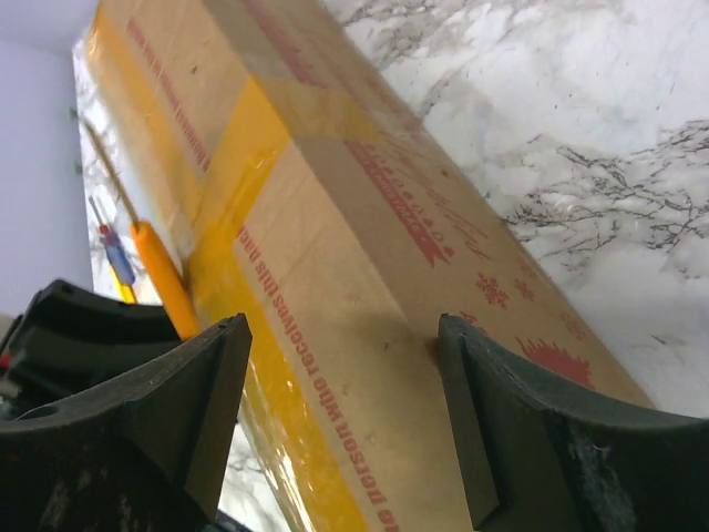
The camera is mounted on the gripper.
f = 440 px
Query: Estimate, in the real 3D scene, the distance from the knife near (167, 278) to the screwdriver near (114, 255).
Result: The knife near (167, 278) and the screwdriver near (114, 255) sit about 51.2 cm from each other.
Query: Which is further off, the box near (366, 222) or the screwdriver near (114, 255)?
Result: Between the box near (366, 222) and the screwdriver near (114, 255), the one lying at greater depth is the screwdriver.
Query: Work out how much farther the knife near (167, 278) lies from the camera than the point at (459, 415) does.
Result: With the point at (459, 415) set to zero depth, the knife near (167, 278) sits at 11.4 cm.
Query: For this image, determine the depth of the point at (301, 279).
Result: Measured from the camera, the point at (301, 279) is 18.4 cm away.
